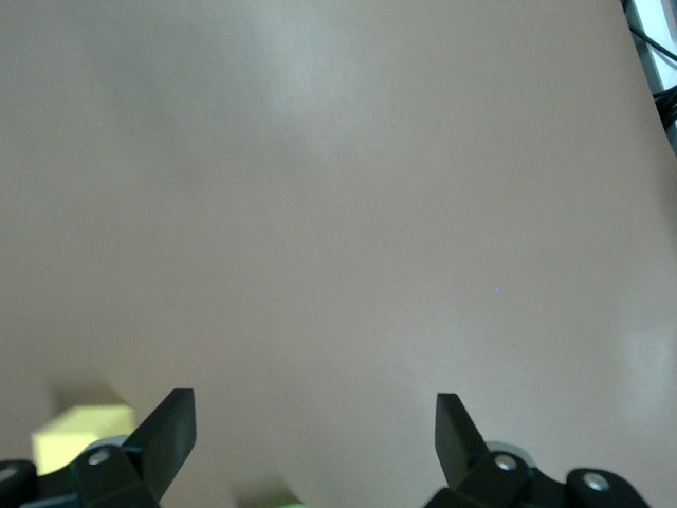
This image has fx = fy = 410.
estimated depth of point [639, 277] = 439 millimetres
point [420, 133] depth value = 428 millimetres
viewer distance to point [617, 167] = 431 millimetres
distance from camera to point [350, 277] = 438 millimetres
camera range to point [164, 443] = 125 millimetres
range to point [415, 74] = 424 millimetres
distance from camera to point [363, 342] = 443 millimetres
